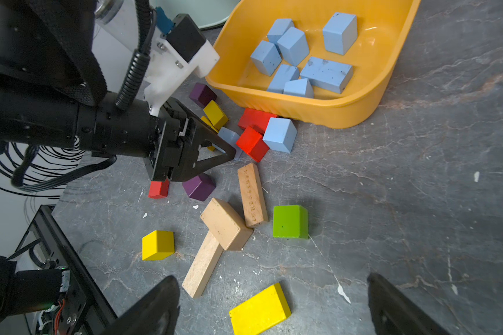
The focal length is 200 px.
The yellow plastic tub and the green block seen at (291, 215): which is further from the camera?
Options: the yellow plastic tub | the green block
the yellow plastic tub

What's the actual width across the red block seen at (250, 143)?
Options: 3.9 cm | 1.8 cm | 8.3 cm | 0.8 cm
3.9 cm

